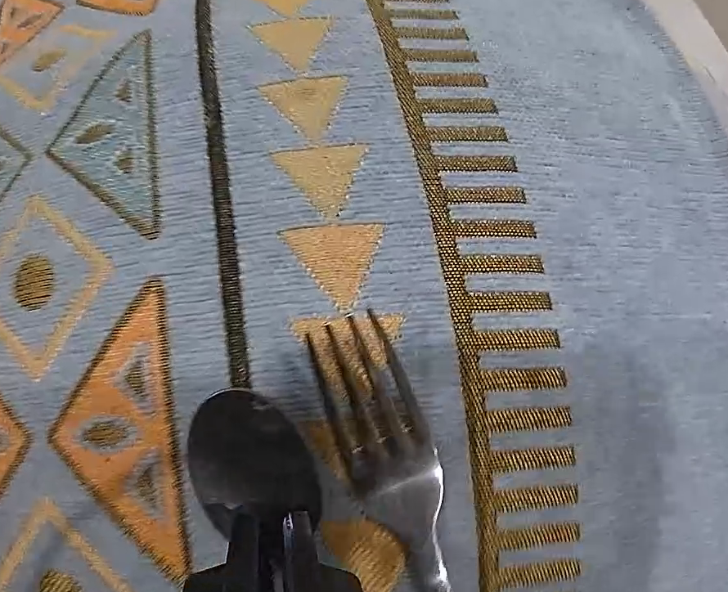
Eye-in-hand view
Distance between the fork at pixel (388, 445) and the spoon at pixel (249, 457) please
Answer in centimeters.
~3.6 cm
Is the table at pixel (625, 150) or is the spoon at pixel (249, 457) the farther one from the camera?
The table
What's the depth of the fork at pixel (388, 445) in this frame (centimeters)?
~12.5 cm
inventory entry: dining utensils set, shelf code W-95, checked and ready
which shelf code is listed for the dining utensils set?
the shelf code listed is W-95.
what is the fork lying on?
a blue patterned cloth
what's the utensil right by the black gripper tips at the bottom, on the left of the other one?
spoon
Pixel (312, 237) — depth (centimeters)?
~14.0 cm
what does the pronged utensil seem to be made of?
metal
